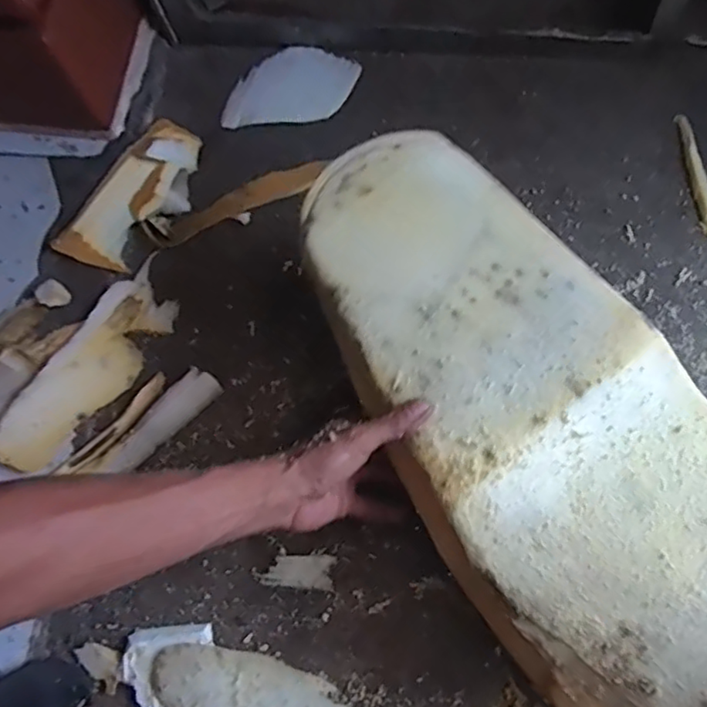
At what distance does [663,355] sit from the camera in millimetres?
487

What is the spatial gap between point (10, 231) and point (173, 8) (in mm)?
326

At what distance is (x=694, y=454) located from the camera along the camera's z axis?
1.553 feet

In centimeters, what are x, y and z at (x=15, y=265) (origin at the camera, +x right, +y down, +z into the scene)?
(-36.0, -9.0, 75.0)

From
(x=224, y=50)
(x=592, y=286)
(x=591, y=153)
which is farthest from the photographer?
(x=224, y=50)

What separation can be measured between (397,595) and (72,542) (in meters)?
0.31

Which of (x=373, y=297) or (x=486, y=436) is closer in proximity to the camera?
(x=486, y=436)

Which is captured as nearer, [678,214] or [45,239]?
[678,214]

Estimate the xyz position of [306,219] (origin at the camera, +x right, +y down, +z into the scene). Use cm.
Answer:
(-3.6, -11.0, 54.7)

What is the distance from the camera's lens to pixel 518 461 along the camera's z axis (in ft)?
1.52

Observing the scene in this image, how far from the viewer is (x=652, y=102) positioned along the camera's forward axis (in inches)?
28.21

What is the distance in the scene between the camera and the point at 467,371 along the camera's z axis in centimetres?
48.9

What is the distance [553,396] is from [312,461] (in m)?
0.20

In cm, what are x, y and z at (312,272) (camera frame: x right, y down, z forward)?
(-3.1, -6.6, 53.9)

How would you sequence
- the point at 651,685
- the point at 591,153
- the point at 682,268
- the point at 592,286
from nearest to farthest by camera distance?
the point at 651,685
the point at 592,286
the point at 682,268
the point at 591,153

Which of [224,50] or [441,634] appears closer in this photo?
[441,634]

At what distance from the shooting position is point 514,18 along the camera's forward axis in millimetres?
776

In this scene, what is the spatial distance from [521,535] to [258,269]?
42.1cm

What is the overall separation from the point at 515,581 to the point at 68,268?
1.884ft

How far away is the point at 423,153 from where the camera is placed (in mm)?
563

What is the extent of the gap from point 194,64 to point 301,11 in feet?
0.48

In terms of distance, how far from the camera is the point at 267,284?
0.71 meters

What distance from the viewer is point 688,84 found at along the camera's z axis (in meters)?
0.71
